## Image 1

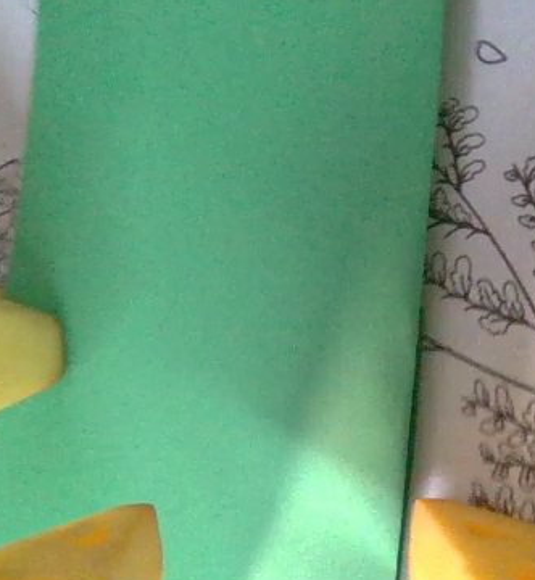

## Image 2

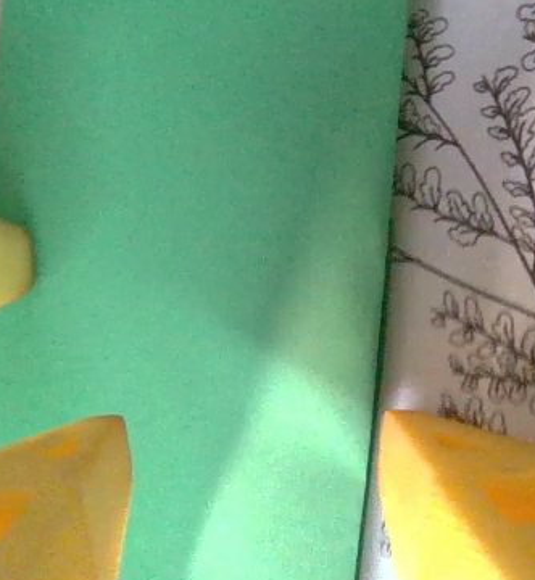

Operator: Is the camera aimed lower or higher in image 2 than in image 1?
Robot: lower
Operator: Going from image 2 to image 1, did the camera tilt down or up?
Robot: up
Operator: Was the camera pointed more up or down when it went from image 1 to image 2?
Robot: down
